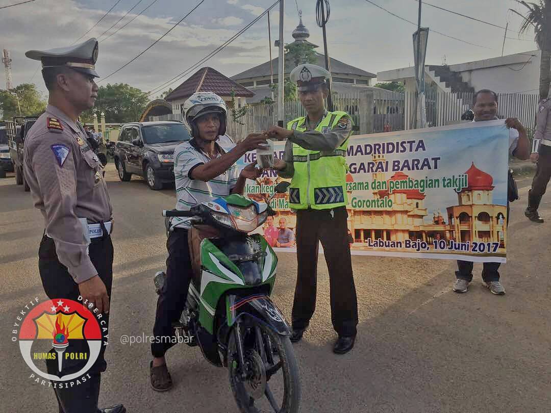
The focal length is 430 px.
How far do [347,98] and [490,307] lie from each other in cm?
966

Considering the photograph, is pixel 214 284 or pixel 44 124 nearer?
pixel 44 124

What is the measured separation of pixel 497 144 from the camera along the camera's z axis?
13.5 feet

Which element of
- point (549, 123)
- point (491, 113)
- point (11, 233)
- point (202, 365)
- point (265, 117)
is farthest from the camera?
point (265, 117)

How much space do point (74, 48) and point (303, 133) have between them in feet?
4.55

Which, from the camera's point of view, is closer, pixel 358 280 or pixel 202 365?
pixel 202 365

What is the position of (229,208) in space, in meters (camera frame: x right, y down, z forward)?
(-0.26, 0.01, 2.41)

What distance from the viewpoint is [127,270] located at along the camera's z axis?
5176mm

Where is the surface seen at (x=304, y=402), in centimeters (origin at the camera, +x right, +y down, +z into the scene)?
(18, 119, 263)

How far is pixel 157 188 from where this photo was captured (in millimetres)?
11719

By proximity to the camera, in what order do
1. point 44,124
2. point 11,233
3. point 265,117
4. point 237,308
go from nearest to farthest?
point 44,124
point 237,308
point 11,233
point 265,117

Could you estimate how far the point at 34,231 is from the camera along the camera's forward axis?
7.46m

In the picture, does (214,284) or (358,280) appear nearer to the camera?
(214,284)

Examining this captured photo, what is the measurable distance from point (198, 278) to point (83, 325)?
0.71 meters

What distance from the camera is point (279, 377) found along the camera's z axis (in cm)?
289

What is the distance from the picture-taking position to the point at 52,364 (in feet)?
7.24

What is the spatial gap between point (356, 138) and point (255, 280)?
9.33 ft

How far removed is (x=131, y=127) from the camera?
13.6 meters

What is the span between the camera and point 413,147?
14.6ft

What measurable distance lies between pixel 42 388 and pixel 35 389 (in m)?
0.04

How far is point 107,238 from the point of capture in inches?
89.9

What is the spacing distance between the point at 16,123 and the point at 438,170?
14689 millimetres

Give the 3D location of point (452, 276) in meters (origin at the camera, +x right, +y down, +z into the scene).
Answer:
(1.89, 0.74, 4.60)
